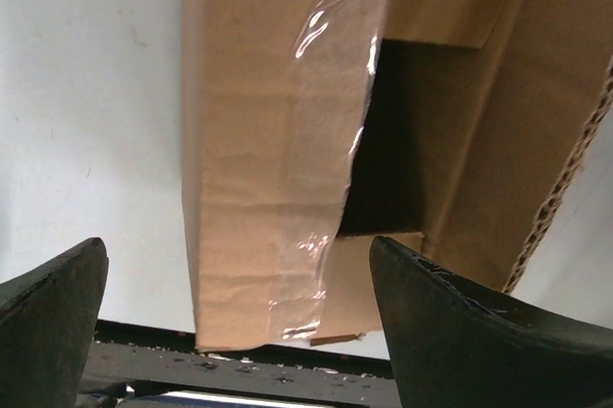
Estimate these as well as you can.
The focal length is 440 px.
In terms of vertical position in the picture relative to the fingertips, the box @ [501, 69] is further up.
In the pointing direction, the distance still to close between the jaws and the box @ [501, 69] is 4.0 cm.
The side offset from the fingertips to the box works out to 8.5 cm to the right.
